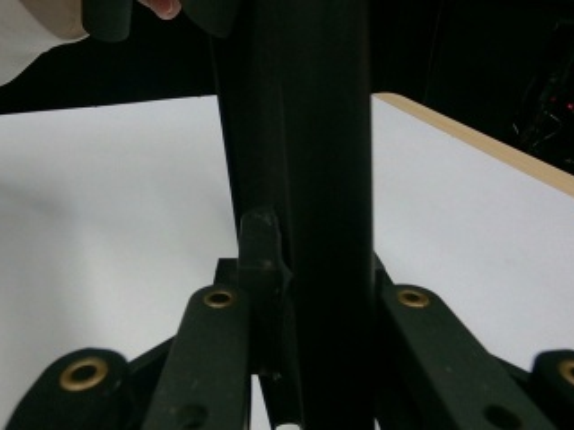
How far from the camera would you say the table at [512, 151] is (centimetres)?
50.5 cm
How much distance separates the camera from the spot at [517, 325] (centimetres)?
23.9 cm
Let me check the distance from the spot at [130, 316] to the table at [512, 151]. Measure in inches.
19.3 in
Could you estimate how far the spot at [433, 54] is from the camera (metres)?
1.466 m
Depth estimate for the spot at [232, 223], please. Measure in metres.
0.290 m
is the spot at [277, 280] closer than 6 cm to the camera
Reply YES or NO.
NO
